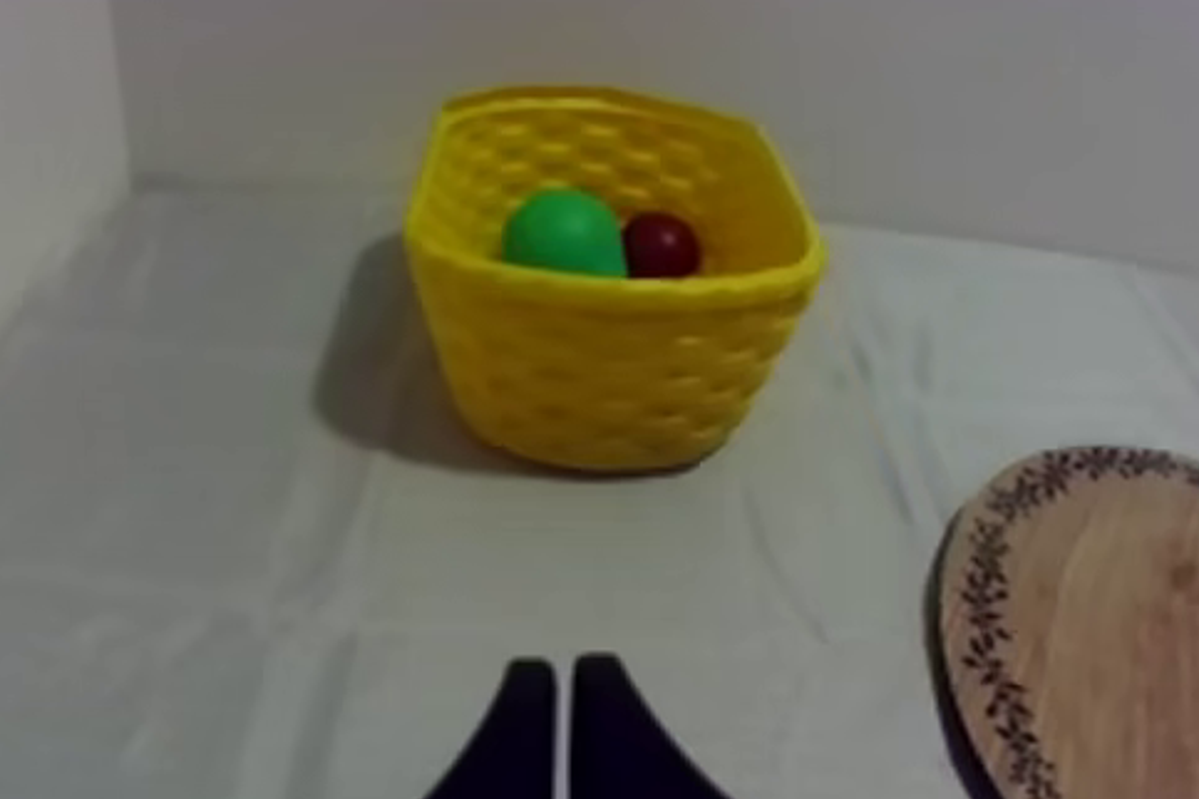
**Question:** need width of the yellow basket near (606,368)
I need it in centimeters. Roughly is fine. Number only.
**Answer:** 17

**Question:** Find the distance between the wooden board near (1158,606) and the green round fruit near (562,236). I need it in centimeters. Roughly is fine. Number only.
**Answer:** 36

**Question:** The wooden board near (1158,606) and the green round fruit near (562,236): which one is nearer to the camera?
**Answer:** wooden board

